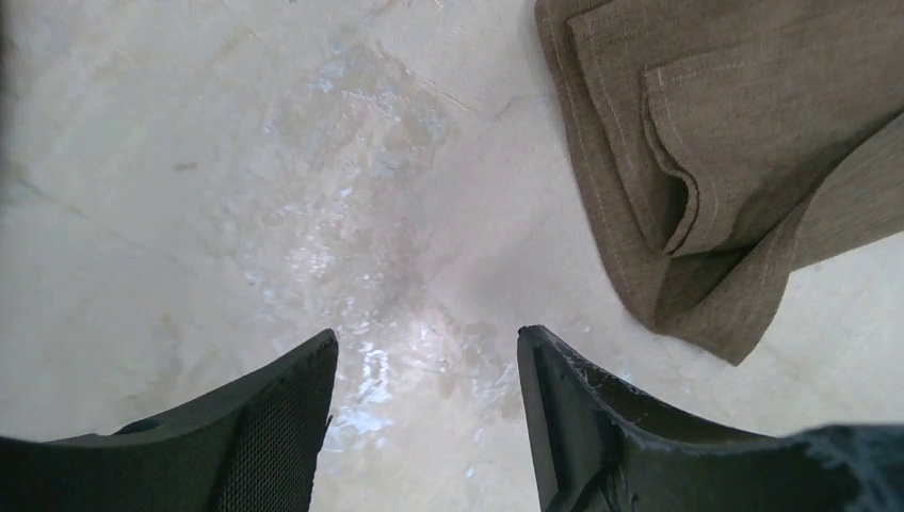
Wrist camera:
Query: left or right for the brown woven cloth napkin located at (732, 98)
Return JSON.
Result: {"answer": "right"}
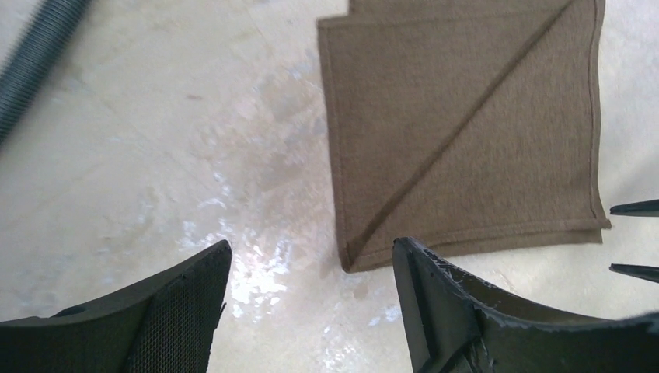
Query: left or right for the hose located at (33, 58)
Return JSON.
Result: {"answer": "left"}
